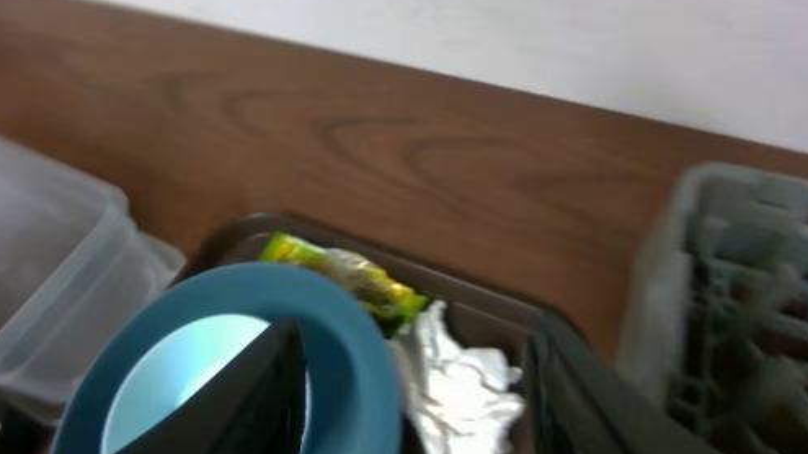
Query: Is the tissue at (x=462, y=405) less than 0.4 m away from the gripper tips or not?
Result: Yes.
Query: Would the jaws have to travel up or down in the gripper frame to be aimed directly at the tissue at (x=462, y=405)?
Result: Down.
